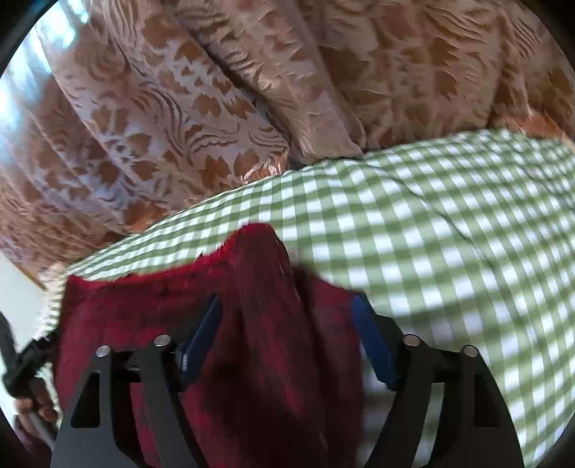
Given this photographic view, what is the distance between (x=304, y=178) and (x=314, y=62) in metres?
0.14

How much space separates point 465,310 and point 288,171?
256mm

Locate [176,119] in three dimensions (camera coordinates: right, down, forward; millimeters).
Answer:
(-155, -168, 247)

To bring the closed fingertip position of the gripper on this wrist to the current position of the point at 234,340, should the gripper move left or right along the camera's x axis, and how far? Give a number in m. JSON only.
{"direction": "left", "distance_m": 0.039}

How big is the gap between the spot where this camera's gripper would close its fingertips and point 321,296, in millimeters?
40

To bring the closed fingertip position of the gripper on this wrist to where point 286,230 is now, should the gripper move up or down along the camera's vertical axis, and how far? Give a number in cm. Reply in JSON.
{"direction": "up", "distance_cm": 4.6}

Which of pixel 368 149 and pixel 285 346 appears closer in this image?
pixel 285 346

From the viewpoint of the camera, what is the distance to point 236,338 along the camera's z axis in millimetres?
144

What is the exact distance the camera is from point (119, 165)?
26.5 cm

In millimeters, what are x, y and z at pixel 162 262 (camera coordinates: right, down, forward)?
(-170, 30, 264)

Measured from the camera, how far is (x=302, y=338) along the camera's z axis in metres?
0.13

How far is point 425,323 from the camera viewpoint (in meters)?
0.13

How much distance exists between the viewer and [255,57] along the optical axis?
0.548 ft

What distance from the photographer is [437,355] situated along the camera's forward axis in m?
0.06

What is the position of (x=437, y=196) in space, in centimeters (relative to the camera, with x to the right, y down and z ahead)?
(14.5, -4.3, 17.7)

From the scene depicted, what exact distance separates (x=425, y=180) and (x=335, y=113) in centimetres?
11.3

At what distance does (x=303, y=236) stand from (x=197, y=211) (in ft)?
0.59

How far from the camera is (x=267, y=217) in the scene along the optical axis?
241mm

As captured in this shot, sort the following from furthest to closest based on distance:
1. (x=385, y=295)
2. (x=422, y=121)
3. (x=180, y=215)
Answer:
(x=180, y=215)
(x=422, y=121)
(x=385, y=295)

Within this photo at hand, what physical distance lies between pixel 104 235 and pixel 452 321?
2.060 ft

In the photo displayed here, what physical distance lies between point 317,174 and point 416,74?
0.621 feet

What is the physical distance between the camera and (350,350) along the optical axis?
0.13m

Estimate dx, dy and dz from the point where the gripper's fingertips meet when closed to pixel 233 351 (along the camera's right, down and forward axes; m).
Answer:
(-0.039, 0.041, 0.008)

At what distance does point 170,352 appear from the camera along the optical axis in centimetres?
6.9

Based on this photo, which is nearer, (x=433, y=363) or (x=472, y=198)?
(x=433, y=363)

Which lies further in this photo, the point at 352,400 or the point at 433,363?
the point at 352,400

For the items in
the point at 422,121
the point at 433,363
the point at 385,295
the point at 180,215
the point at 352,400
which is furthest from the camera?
the point at 180,215
